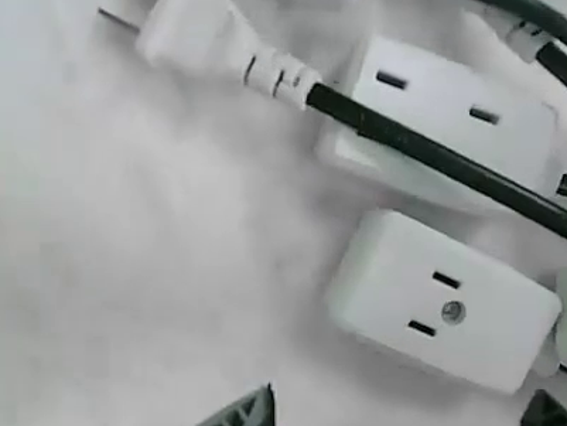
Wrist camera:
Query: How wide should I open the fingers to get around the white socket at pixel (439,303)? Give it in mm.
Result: Roughly 29 millimetres
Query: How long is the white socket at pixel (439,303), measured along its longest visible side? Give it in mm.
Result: Roughly 52 millimetres
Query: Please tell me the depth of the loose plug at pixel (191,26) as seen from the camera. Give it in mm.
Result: Roughly 145 millimetres
